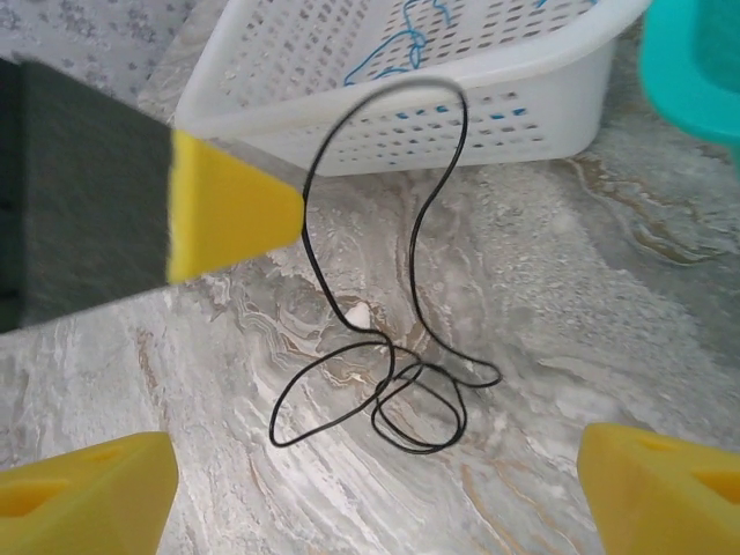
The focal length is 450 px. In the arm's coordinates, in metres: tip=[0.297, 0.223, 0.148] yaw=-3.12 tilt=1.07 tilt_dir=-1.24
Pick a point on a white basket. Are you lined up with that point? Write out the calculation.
White basket: at (497, 110)
Where the gripper would land, going straight down: (530, 498)
Offset right in the picture ≈ 0.033 m (measured in the arm's xy plane; from this camera angle, the point appears left of the landing spot)
Offset up in the picture ≈ 0.143 m
Picture right, in the arm's axes = (cos(yaw), sin(yaw)) = (cos(-3.12), sin(-3.12)) = (-1.000, -0.022)
Picture up, in the arm's axes = (-sin(yaw), cos(yaw)) = (0.022, -1.000)
Move = offset right * picture right + offset up * picture up = 0.033 * (-1.000, -0.022) + 0.143 * (0.022, -1.000) = (-0.030, -0.144) m
Target = tip + move = (0.297, 0.223) + (-0.030, -0.144) = (0.267, 0.079) m
Length of the move = sqrt((-0.030)^2 + (-0.144)^2) = 0.147 m
Lined up (within 0.02 m)? 0.147 >= 0.02, so no
